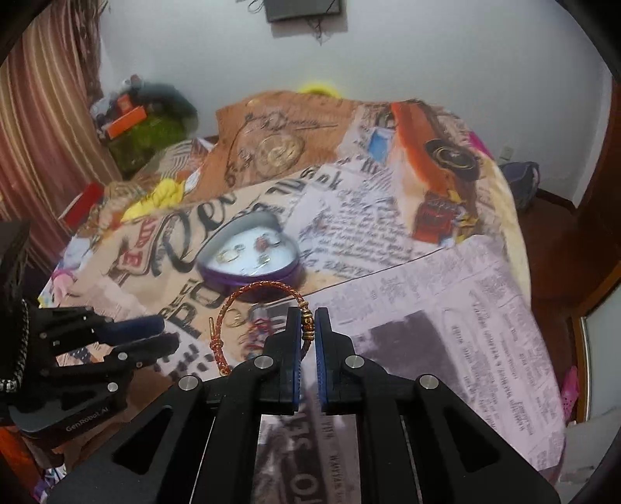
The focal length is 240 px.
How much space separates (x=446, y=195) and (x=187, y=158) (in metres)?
0.99

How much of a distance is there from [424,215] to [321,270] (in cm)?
15.0

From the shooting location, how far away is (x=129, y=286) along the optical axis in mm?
254

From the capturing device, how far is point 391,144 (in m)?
0.50

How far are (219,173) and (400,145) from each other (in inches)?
18.24

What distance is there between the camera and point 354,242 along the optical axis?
0.832 ft

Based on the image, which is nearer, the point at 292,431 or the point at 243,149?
the point at 292,431

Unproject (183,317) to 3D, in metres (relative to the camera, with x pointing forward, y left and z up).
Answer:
(0.202, 0.113, -0.058)

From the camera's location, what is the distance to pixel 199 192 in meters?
0.58

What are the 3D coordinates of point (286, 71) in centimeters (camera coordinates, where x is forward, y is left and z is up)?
(108.1, 9.4, 106.7)

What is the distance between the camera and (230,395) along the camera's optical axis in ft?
0.20

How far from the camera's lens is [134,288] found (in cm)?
25.5

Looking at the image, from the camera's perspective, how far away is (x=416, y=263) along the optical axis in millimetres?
226

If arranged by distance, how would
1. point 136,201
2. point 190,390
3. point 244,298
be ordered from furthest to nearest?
point 136,201, point 244,298, point 190,390

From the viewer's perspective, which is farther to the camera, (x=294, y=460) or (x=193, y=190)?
(x=193, y=190)

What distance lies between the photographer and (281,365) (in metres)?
0.08

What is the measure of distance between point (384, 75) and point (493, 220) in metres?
1.10
